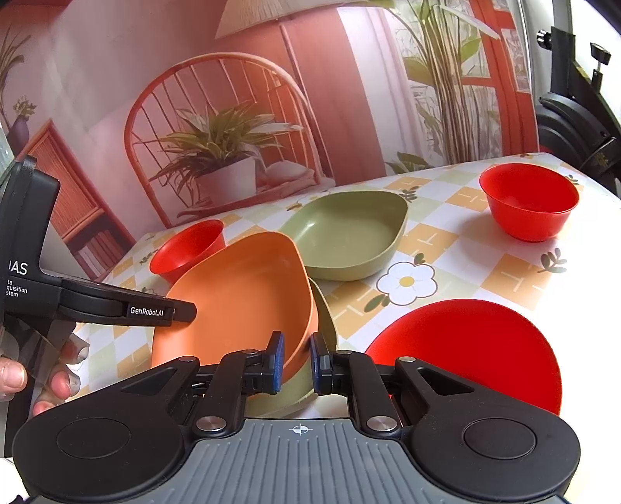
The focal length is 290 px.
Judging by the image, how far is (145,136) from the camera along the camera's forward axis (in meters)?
0.509

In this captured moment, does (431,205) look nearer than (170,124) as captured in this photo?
Yes

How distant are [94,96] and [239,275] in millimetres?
582

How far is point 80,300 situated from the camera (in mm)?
126

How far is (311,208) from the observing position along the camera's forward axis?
374mm

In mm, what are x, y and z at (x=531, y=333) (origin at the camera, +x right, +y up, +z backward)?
(130, -35, -119)

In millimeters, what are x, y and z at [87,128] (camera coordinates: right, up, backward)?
(-475, 323, -467)

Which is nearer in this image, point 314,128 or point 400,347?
point 400,347

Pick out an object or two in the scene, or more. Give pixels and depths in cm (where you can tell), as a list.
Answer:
- orange plate (241, 302): 20.5 cm
- green plate (324, 310)

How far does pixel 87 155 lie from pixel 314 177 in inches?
21.45

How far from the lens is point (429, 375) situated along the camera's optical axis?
0.258 feet

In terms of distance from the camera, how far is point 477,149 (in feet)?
1.624

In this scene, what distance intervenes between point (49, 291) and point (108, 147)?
1.872 ft

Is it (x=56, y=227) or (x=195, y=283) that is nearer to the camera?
(x=195, y=283)

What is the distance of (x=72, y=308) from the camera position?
0.405 ft

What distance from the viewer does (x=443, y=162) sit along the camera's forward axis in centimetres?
53.3

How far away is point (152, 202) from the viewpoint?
0.630m

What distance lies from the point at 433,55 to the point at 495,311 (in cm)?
52.6
